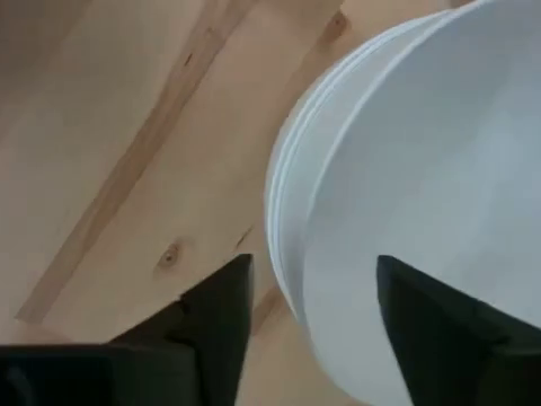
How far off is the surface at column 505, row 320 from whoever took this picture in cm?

I'd estimate 6.4 centimeters.

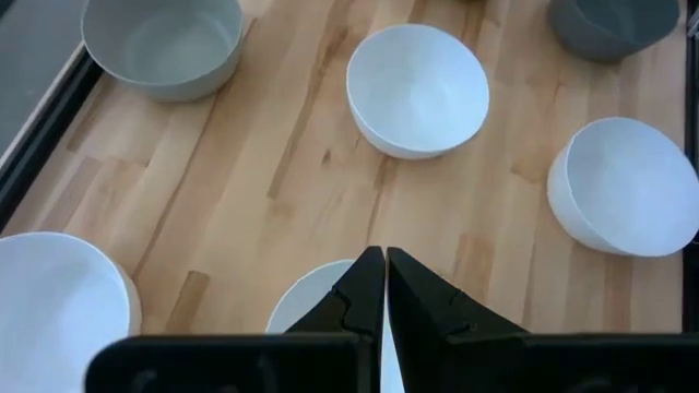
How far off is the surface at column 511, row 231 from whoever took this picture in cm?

I'd estimate 40.8 centimeters.

